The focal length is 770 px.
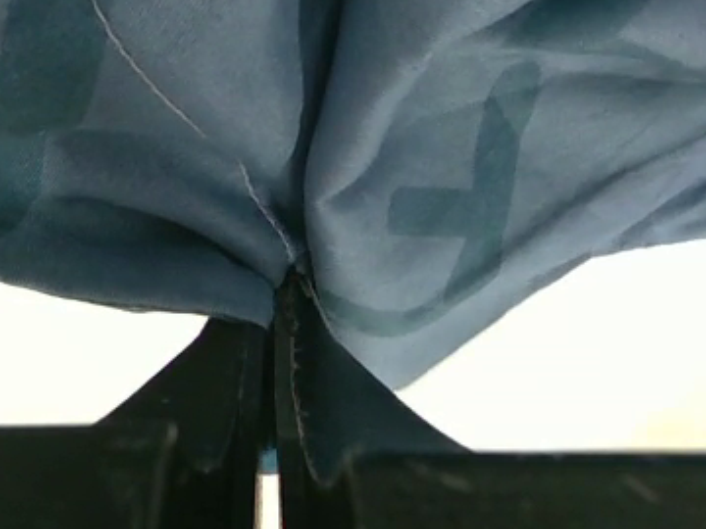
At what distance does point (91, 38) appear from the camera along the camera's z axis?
0.094 m

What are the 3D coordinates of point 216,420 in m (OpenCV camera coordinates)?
(-0.014, 0.016, 0.079)

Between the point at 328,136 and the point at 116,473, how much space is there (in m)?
0.091

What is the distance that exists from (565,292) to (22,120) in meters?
0.162

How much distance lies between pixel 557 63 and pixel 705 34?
3.0 centimetres

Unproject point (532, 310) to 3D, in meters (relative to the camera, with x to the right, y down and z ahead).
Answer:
(0.048, 0.012, 0.218)

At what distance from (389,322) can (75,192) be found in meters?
0.074

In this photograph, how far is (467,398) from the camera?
23.9 centimetres

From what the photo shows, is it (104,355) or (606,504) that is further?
(104,355)

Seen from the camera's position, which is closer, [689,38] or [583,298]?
[689,38]

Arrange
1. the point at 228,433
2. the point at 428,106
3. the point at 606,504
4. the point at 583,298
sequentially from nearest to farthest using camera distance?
the point at 606,504
the point at 228,433
the point at 428,106
the point at 583,298

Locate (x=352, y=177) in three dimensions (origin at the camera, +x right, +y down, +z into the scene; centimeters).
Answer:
(0.0, -1.4, 12.6)

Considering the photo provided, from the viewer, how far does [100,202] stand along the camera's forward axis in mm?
110

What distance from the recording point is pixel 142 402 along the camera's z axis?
0.085 m

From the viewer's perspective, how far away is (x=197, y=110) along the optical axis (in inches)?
4.14

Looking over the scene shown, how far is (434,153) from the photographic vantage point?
14.1 centimetres

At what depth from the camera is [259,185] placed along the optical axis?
4.75 inches

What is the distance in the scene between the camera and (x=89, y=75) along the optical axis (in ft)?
0.321

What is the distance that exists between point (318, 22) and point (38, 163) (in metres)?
0.046

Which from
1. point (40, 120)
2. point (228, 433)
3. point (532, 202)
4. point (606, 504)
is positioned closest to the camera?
point (606, 504)

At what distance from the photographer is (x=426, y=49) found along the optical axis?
4.28 inches

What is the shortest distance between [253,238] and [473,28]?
47 millimetres

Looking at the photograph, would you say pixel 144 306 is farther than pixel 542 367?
No
